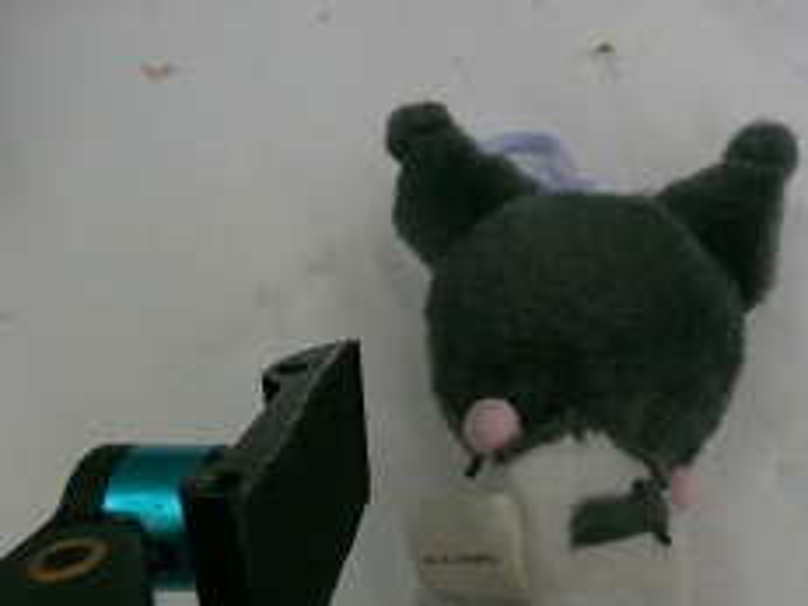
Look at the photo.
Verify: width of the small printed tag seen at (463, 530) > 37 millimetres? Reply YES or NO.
NO

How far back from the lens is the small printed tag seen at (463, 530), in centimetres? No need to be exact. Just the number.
11

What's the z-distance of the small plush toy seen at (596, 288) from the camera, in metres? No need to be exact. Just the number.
0.13

